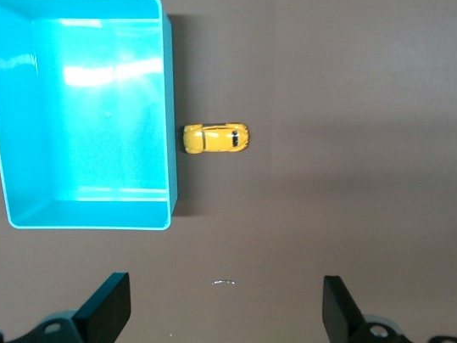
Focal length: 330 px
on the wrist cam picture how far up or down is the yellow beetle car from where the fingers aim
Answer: up by 83 mm
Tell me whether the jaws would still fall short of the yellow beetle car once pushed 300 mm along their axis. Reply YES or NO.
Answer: YES
